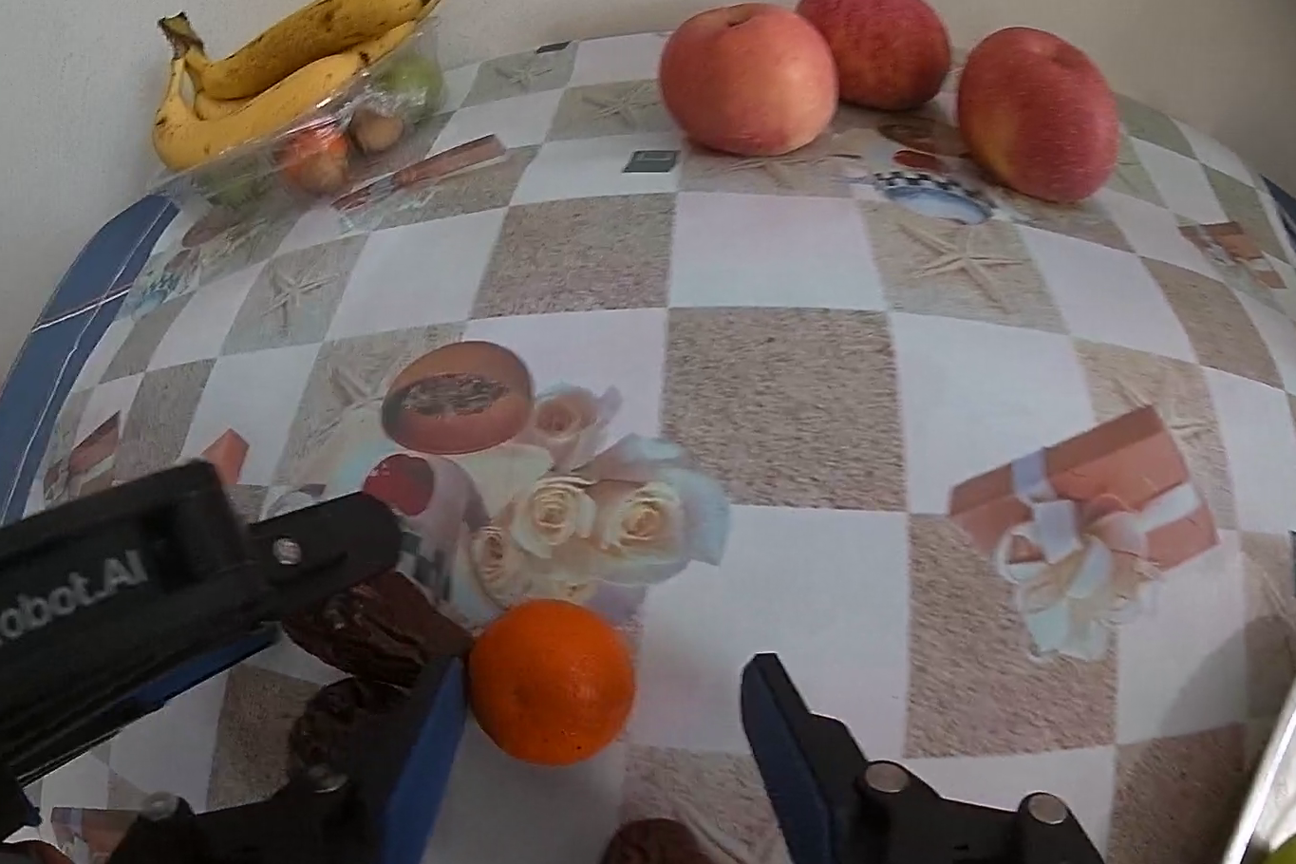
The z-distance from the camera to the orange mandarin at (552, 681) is 0.106 meters.
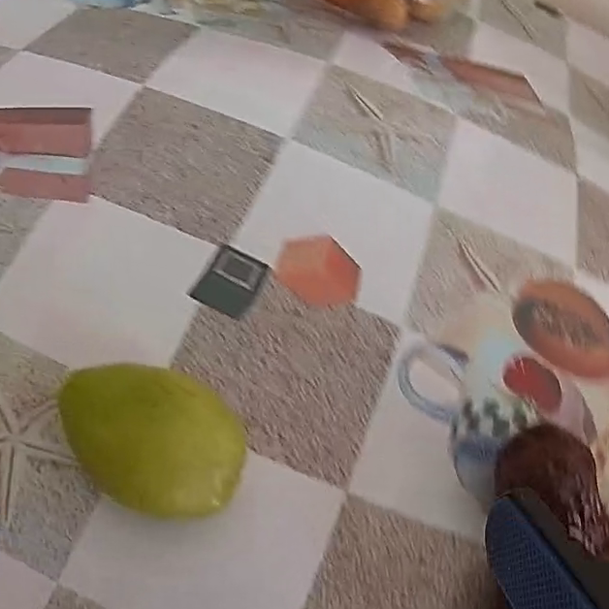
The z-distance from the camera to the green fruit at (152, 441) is 0.136 meters.
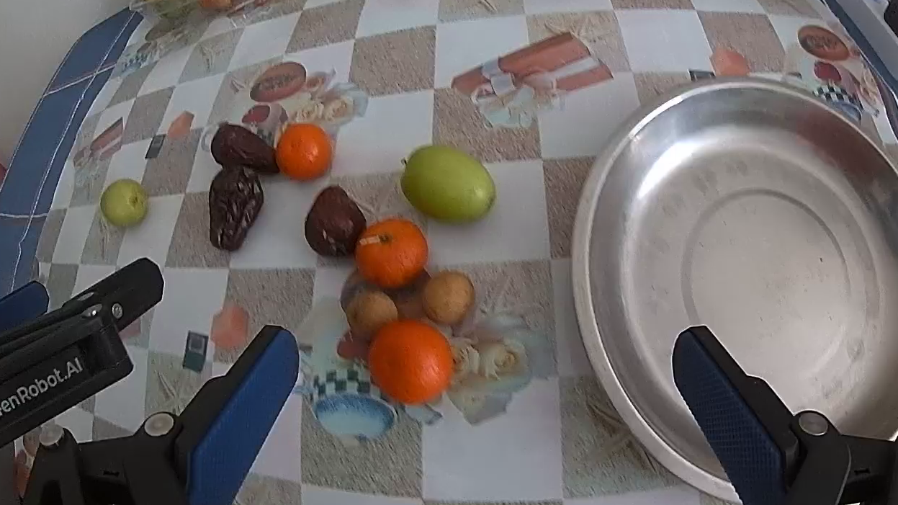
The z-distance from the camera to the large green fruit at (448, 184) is 0.209 meters.
